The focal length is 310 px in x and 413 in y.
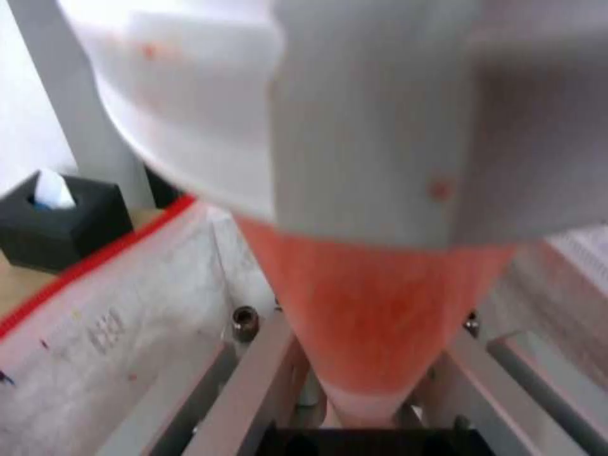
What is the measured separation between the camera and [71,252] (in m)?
0.51

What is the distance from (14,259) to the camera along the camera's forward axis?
0.54 metres

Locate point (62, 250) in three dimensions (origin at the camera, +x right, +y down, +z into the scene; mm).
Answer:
(-400, 24, 503)

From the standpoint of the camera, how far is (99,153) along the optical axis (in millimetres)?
722

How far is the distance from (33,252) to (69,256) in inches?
2.74

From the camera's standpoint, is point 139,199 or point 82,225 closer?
point 82,225

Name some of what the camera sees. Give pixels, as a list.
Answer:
- cup (373, 303)

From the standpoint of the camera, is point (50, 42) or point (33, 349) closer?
point (33, 349)

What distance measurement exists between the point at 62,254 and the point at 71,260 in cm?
1.5

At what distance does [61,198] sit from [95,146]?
19.1cm

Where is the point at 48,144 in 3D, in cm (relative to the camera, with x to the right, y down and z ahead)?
(-52.6, -13.3, 62.5)

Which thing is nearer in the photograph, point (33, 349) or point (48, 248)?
point (33, 349)

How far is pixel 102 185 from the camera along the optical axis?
1.961 feet

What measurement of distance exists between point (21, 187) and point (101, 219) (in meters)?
0.19

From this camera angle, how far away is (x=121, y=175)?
0.80m

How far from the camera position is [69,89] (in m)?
0.64

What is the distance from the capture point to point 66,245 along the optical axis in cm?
50.2

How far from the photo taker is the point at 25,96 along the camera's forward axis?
1.901ft
